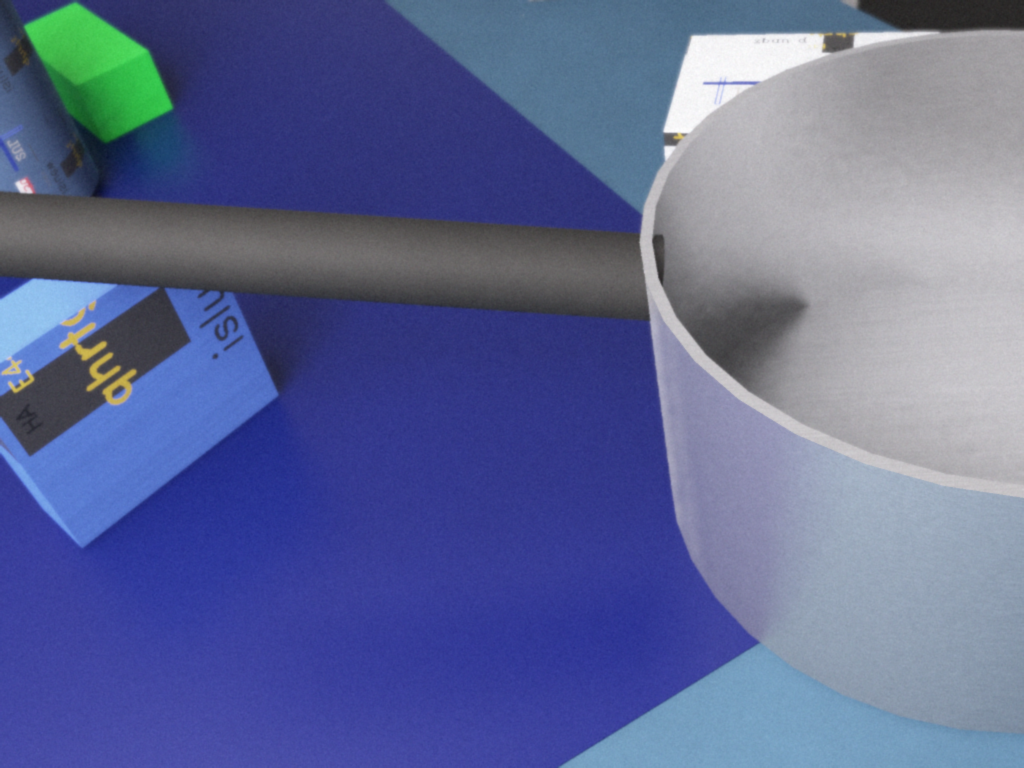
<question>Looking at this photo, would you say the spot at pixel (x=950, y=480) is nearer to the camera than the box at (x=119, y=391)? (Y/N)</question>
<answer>Y</answer>
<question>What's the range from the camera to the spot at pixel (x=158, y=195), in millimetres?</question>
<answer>roughly 497 millimetres</answer>
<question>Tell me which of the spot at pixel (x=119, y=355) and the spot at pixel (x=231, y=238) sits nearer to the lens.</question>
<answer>the spot at pixel (x=231, y=238)</answer>
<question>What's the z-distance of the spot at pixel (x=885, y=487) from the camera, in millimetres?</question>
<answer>roughly 212 millimetres</answer>
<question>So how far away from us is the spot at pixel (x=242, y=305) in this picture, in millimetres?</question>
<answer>roughly 430 millimetres</answer>
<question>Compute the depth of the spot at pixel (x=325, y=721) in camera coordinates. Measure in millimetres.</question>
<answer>roughly 296 millimetres</answer>
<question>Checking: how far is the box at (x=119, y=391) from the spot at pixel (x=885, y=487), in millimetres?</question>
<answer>roughly 233 millimetres</answer>
